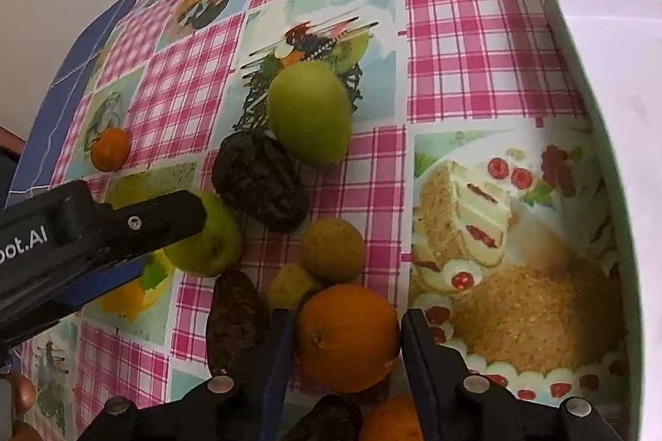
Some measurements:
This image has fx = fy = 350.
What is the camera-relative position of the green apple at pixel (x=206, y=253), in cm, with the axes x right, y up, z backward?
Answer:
(-6.1, -1.0, -14.6)
